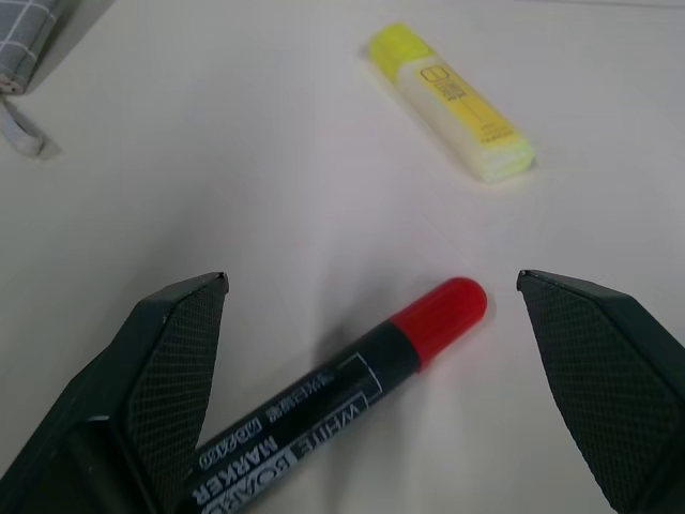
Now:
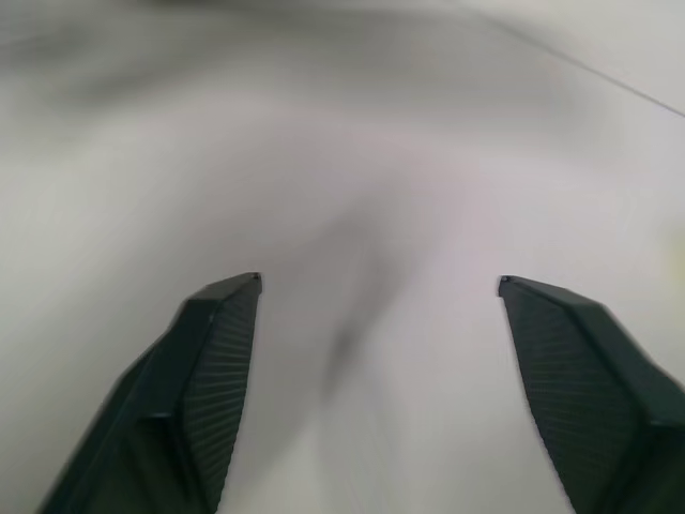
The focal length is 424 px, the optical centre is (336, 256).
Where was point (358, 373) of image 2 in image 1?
[161, 196]
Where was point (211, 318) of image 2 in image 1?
on the gripper
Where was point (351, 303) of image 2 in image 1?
[155, 164]
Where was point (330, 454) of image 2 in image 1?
[142, 239]
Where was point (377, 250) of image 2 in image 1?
[172, 132]
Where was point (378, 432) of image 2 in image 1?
[176, 218]
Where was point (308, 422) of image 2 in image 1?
[126, 229]
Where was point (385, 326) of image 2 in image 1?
[181, 167]
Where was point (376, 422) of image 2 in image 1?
[175, 214]
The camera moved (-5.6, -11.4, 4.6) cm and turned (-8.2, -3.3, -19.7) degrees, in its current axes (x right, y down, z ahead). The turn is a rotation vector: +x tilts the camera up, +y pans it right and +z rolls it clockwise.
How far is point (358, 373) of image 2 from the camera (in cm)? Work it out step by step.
Same point in image 1: (161, 196)
Lens distortion: small
Without the rotation = (161, 196) rotated by (8.2, 3.3, 19.7) degrees = (223, 82)
Disparity in y = 82 - 373 = -291 px
Pixels from centre = 82 - 256 = -174 px
Depth = (focal length * move down - pixels from centre * move ahead) / disparity = (424 * (-11.4) - (-174) * 4.6) / (-291) = (-4833.6 - (-800.4)) / (-291) = -4033.2 / (-291) = 13.9 cm
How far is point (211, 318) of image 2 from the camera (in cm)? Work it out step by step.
Same point in image 1: it moves with the camera, so can't triangulate
Depth by eye ≈ 7.0 cm
